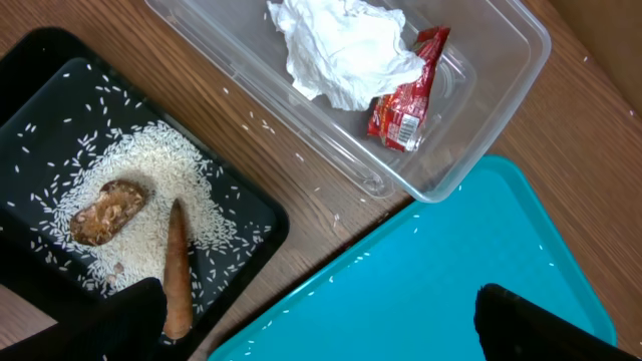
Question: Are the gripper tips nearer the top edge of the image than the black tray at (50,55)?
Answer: No.

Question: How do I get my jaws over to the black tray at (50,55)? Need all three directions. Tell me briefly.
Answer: 24.3 centimetres to the left, 4.7 centimetres up and 23.7 centimetres forward.

